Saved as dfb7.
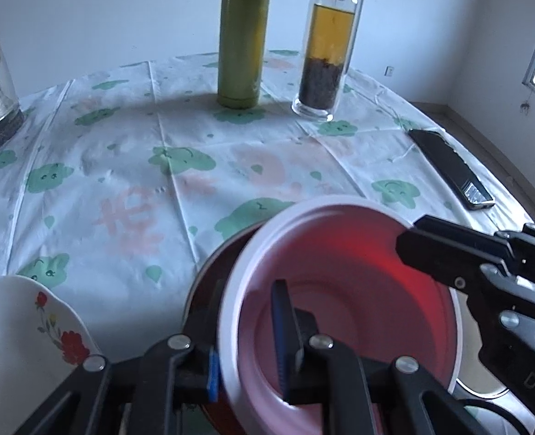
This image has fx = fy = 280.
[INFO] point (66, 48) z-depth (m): 1.031
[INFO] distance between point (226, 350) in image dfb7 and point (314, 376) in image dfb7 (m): 0.027
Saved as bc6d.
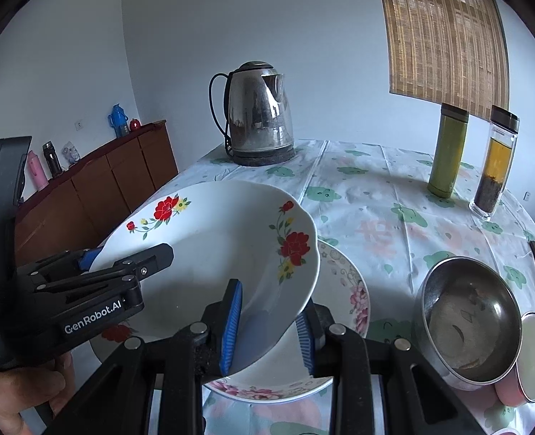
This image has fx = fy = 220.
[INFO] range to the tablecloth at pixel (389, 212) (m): 0.314
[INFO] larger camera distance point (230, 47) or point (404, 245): point (230, 47)
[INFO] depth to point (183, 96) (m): 1.823
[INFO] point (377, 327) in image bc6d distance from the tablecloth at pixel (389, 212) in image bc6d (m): 0.202
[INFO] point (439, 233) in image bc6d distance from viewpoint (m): 0.259
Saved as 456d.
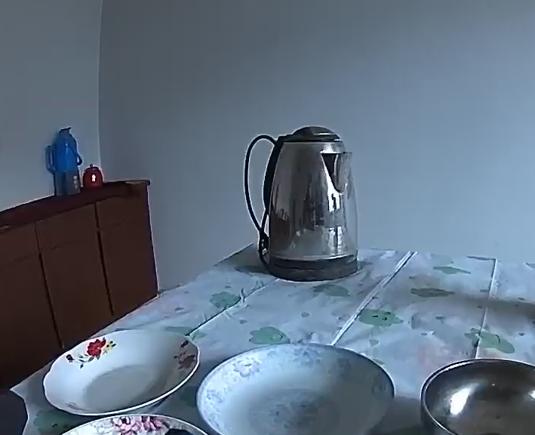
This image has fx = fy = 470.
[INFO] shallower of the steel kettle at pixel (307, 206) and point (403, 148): steel kettle at pixel (307, 206)
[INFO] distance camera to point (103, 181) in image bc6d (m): 1.490
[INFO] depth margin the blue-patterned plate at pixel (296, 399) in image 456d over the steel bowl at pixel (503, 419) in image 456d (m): 0.107
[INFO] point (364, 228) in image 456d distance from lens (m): 2.090
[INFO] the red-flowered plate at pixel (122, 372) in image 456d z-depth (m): 0.498
